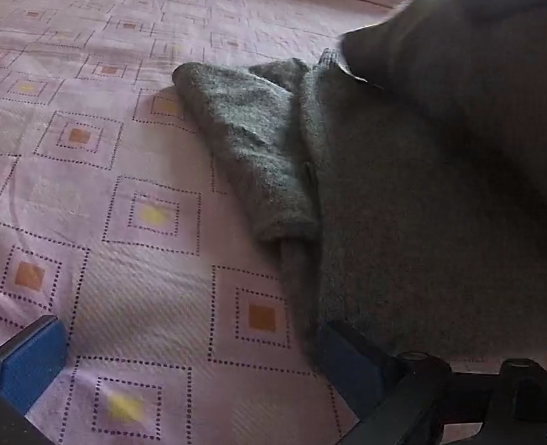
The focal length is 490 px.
<question>Where along the depth axis is point (152, 33), counting from the camera? I need it in cm. Tell me briefly.</question>
<answer>Maybe 32.7cm.</answer>
<question>Where along the depth axis is point (225, 428), counting from the camera? I need it in cm. Tell me briefly.</question>
<answer>Maybe 12.3cm.</answer>
<question>Where along the depth axis is point (236, 325), counting from the camera? I need it in cm. Tell me briefly.</question>
<answer>Maybe 15.2cm.</answer>
<question>Where along the depth axis is point (507, 317), counting from the camera? I need it in cm. Tell me briefly.</question>
<answer>Maybe 15.2cm.</answer>
